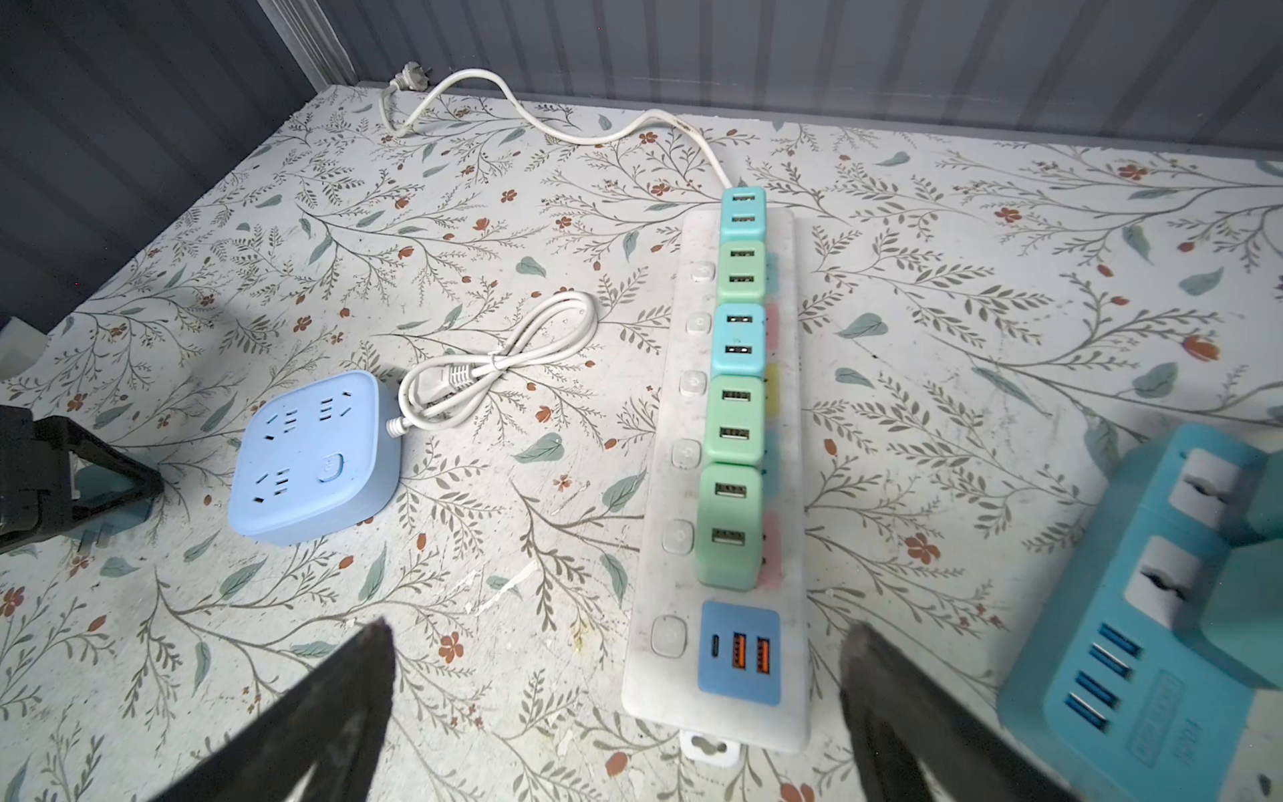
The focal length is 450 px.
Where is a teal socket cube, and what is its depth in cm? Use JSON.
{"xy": [1145, 625], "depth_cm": 17.7}
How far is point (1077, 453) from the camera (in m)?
0.24
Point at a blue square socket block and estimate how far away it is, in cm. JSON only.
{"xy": [316, 458], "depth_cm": 28.7}
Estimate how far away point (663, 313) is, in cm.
33.4
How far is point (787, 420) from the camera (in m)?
0.24
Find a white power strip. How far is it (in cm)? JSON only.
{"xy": [655, 549], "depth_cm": 22.2}
